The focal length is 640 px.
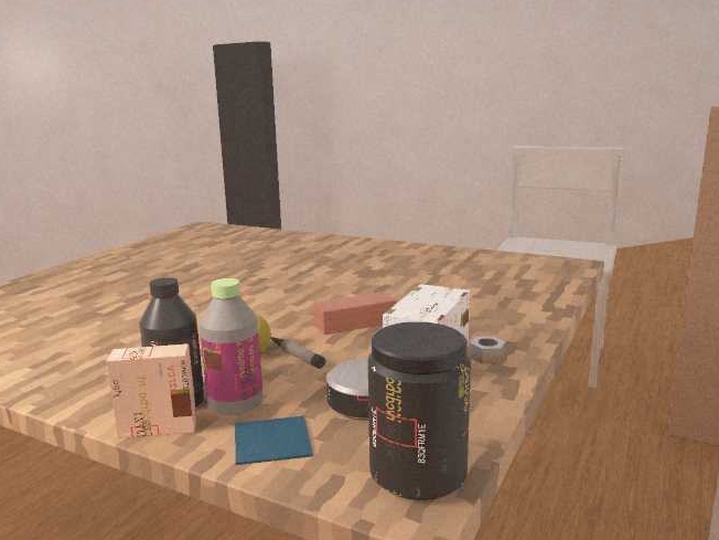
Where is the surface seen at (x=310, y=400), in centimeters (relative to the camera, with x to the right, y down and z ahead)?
(-5.5, 14.6, 71.1)

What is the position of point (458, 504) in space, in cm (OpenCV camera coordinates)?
(8.2, 19.5, 53.7)

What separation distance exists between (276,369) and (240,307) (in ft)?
0.48

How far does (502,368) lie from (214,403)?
345 mm

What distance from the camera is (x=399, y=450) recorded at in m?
0.53

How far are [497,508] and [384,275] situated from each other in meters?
0.97

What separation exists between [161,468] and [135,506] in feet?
4.49

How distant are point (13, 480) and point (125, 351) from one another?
1.63 m

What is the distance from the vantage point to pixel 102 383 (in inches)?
29.75

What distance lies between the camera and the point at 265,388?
74.0cm

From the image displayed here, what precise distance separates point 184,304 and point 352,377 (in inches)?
7.79

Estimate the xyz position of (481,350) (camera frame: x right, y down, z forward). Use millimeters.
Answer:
(149, 99, 791)

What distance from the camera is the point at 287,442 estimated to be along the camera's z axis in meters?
0.62

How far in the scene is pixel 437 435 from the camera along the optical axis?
0.52 meters

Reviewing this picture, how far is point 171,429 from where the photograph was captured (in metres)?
0.64

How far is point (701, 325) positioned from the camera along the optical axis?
2.00m

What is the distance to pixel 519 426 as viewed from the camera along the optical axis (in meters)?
0.66

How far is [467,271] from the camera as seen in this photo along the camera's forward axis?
116.5 cm
